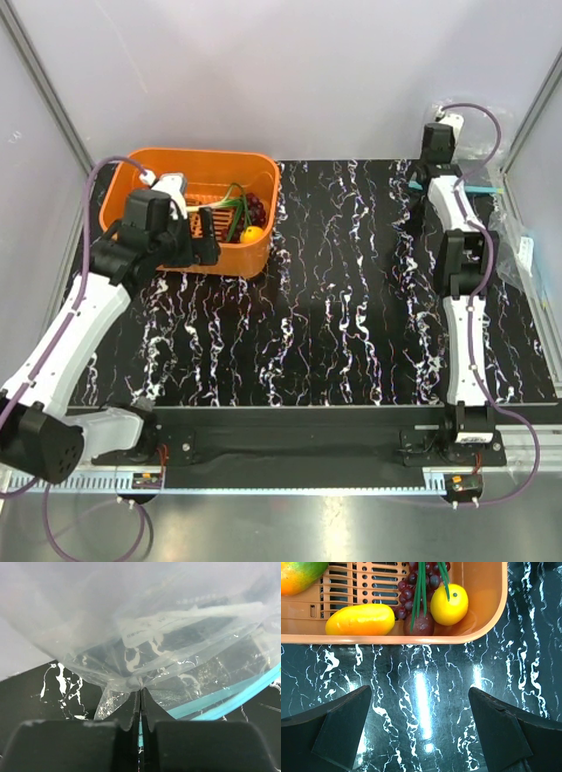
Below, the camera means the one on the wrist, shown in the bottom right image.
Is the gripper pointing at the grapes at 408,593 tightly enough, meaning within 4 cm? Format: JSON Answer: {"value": true}
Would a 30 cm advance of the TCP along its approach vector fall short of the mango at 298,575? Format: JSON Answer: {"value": false}
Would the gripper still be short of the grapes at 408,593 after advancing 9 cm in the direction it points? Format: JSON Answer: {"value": true}
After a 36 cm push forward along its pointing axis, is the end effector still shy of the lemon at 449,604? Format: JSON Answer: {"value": false}
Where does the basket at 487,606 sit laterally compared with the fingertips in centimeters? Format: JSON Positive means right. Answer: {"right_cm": 9.6}
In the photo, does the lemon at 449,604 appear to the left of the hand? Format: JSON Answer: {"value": false}
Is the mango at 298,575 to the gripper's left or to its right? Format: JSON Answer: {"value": "left"}
